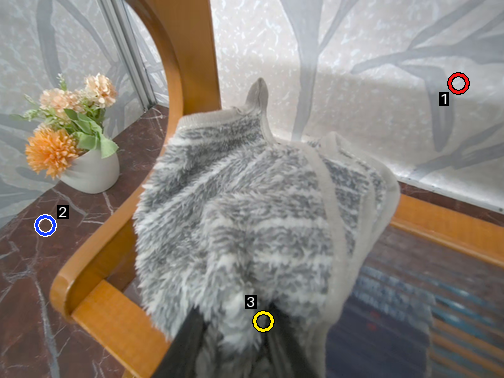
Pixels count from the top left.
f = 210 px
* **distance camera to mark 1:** 0.28 m.
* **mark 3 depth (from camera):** 0.07 m.
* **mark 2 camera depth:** 0.31 m.
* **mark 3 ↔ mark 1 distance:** 0.36 m.
